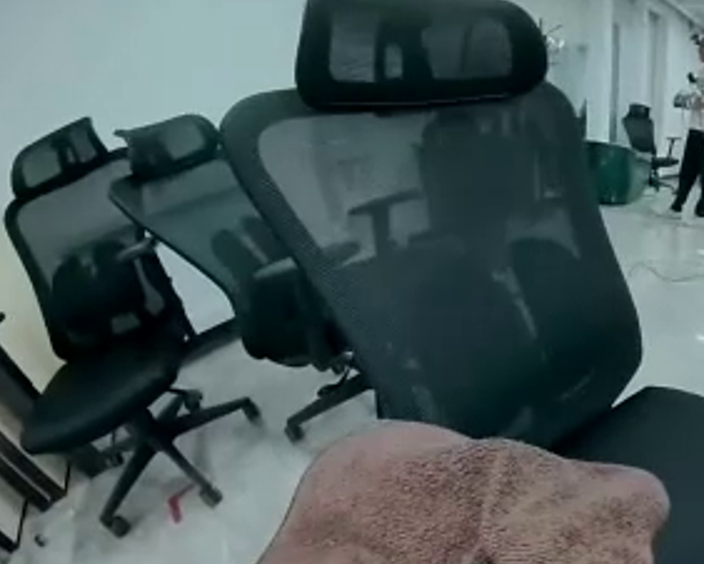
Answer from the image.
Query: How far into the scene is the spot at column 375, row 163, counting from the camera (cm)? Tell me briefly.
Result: Around 46.8 cm.
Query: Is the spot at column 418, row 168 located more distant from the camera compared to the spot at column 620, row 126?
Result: No.
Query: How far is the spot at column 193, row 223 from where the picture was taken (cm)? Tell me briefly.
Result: Estimated at 112.9 cm.
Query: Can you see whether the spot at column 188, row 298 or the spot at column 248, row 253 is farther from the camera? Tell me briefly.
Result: The spot at column 188, row 298, I'd say.
